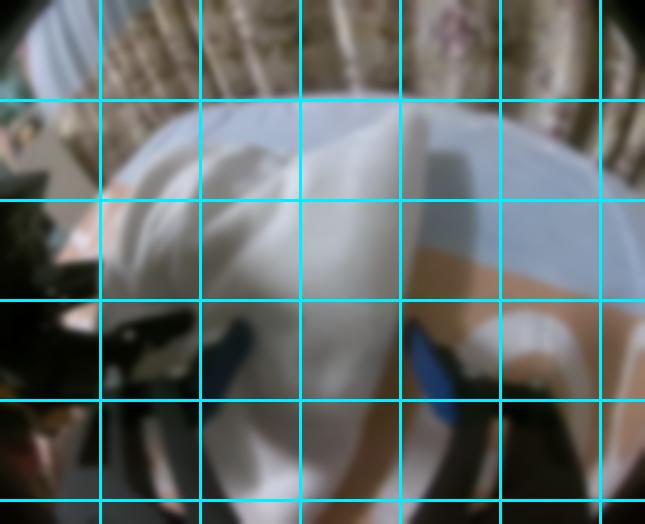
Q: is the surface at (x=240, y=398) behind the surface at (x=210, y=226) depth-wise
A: no
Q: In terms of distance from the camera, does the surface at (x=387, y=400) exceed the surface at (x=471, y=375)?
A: yes
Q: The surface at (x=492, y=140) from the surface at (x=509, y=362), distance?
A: 229 millimetres
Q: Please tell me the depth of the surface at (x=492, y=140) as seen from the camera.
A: 205 millimetres
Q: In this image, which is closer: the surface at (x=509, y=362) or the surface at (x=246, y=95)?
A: the surface at (x=509, y=362)
